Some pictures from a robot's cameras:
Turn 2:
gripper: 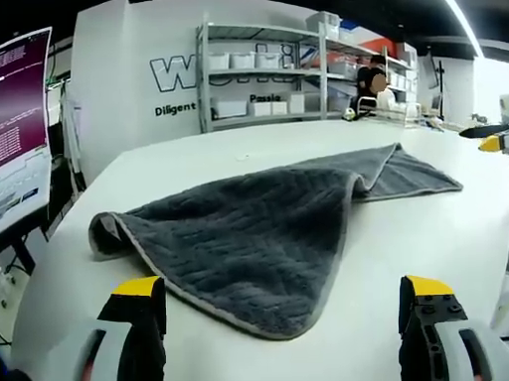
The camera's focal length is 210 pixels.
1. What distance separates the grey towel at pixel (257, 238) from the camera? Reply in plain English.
By my estimate, the grey towel at pixel (257, 238) is 0.23 meters from the camera.
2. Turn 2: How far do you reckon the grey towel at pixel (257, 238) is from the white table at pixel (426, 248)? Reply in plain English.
distance from the grey towel at pixel (257, 238) to the white table at pixel (426, 248) is roughly 0.20 meters
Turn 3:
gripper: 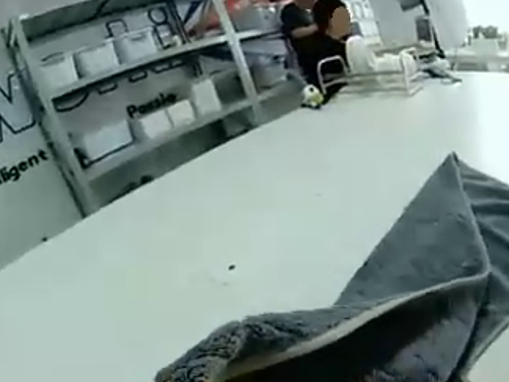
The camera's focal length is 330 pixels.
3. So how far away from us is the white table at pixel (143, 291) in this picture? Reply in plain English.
The estimated depth of the white table at pixel (143, 291) from the camera is 0.45 meters.
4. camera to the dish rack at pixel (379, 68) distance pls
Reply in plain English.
The dish rack at pixel (379, 68) is at a depth of 1.26 meters.
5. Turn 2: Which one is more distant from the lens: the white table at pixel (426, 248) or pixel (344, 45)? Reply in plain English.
Of the white table at pixel (426, 248) and pixel (344, 45), the one sitting further away is pixel (344, 45).
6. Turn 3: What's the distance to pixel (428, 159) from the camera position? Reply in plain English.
Looking through the camera, pixel (428, 159) is about 0.63 meters away.
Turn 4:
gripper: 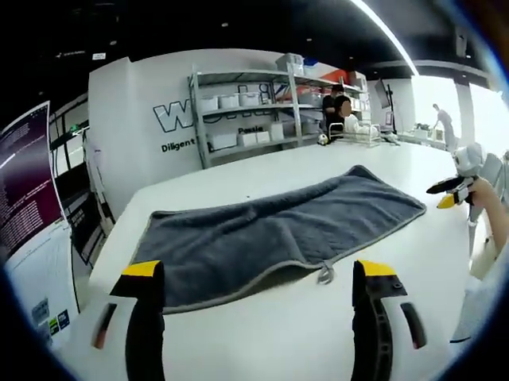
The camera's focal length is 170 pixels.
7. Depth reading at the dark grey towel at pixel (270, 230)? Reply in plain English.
From the viewpoint of this photo, the dark grey towel at pixel (270, 230) is 0.32 meters away.
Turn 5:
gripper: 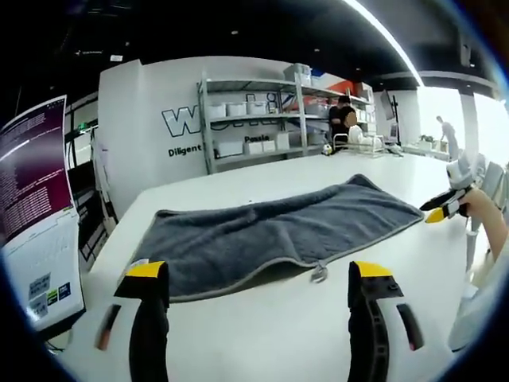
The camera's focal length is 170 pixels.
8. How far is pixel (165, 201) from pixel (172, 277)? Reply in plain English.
In the real scene, pixel (165, 201) and pixel (172, 277) are separated by 0.48 meters, point to point.
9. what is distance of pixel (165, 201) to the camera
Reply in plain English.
Looking through the camera, pixel (165, 201) is about 0.62 meters away.
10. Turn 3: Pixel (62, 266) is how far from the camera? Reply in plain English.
The depth at pixel (62, 266) is 0.61 meters.
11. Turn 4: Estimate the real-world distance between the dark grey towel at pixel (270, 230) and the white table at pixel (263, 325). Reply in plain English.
The dark grey towel at pixel (270, 230) and the white table at pixel (263, 325) are 0.19 meters apart.
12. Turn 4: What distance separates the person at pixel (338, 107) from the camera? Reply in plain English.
Looking through the camera, the person at pixel (338, 107) is about 1.90 meters away.
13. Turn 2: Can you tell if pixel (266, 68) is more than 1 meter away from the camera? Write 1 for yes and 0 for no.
1
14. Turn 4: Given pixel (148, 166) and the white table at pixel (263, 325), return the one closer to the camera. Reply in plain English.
Measured from the camera, the closer of pixel (148, 166) and the white table at pixel (263, 325) is the white table at pixel (263, 325).
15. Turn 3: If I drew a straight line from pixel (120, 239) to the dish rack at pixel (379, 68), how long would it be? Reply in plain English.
The vector from pixel (120, 239) to the dish rack at pixel (379, 68) has a length of 1.18 meters.
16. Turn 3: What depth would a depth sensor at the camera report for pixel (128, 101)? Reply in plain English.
The camera is separated from pixel (128, 101) by 2.60 meters.
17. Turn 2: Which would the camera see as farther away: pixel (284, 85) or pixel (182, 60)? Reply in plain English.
From the camera's viewpoint, the farther of pixel (284, 85) and pixel (182, 60) is pixel (284, 85).
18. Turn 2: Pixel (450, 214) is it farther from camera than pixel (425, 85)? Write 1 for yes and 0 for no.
0
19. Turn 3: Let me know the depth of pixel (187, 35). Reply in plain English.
The distance between the lens and pixel (187, 35) is 2.94 meters.
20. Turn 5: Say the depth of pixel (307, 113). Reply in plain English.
The camera is separated from pixel (307, 113) by 3.06 meters.
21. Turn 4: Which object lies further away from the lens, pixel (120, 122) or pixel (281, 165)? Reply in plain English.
Between pixel (120, 122) and pixel (281, 165), the more distant from the lens is pixel (120, 122).
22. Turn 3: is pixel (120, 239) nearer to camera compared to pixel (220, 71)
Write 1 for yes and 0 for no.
1
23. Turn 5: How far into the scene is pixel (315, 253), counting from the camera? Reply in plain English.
Along the camera's viewing axis, pixel (315, 253) is 0.26 meters out.
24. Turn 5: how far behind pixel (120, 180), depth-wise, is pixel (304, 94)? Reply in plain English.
Seen from the camera, pixel (304, 94) lies further off than pixel (120, 180) by about 1.18 meters.
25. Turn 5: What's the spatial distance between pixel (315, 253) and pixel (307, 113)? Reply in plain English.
In the real scene, pixel (315, 253) and pixel (307, 113) are separated by 3.39 meters, point to point.
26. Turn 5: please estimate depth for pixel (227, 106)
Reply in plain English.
The distance between the lens and pixel (227, 106) is 2.21 meters.
